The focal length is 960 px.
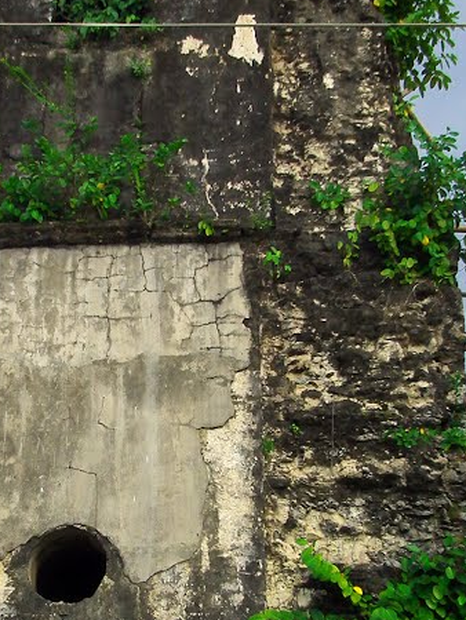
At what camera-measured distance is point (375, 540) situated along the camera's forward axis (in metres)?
5.23

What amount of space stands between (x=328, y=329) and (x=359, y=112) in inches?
63.8

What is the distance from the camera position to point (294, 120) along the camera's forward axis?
6.60m

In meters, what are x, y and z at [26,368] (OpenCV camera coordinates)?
(-1.24, 0.35, 5.67)

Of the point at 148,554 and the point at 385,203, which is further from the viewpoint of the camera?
the point at 385,203

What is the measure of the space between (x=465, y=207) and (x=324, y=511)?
2.06 m

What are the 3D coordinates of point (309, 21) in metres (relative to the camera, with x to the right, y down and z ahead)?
(0.50, -1.97, 6.98)

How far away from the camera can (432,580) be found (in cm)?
503

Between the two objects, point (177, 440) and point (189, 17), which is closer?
point (177, 440)

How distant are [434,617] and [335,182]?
9.17 ft

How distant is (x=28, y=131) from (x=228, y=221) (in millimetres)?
1568

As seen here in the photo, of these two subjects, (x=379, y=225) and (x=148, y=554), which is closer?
(x=148, y=554)

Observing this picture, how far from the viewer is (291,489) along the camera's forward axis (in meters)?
5.36

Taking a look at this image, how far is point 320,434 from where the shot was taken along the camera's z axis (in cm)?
552

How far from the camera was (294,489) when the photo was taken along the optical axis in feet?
17.6

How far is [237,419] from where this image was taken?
5.49 meters

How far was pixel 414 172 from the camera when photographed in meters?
6.14

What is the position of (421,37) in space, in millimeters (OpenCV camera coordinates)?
(1279, -1862, 7095)

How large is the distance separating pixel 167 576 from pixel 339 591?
0.93 m

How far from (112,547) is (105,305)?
153 centimetres

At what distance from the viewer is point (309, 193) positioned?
248 inches
